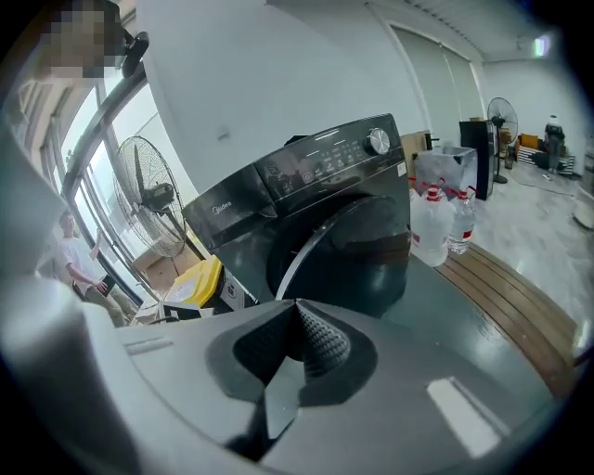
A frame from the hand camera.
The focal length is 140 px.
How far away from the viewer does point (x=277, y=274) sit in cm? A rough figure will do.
37 centimeters
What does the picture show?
A fisheye view past a gripper shows a dark front-loading washing machine with its door open in a bright room, with fans, plastic bottles and a person in the background.
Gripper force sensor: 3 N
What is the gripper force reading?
3 N
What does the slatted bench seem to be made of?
Wood
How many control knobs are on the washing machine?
There is one control knob on the washing machine.
